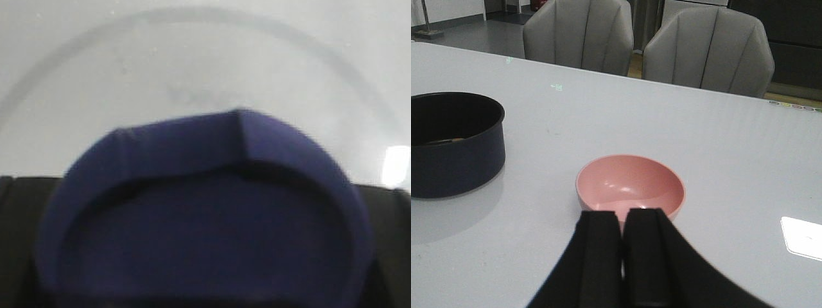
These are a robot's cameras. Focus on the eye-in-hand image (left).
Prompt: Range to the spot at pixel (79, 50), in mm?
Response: About 190 millimeters.

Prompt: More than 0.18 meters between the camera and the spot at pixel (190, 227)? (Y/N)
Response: N.

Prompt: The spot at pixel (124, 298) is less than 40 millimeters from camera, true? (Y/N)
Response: N.

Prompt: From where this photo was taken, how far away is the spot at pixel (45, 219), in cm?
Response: About 8.2 centimeters.

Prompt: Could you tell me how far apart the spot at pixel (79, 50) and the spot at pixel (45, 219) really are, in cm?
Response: About 12.0 centimeters.

